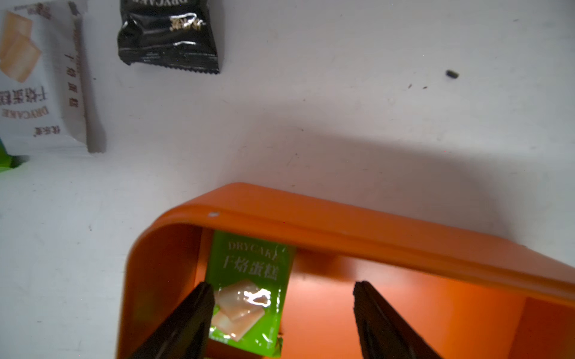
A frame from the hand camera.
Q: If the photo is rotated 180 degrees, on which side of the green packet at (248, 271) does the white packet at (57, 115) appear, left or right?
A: right
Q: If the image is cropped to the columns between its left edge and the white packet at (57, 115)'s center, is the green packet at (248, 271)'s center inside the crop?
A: no
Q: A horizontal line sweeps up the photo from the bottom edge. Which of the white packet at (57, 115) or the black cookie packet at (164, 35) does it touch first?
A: the white packet
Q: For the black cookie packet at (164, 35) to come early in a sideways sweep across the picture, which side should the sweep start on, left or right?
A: left
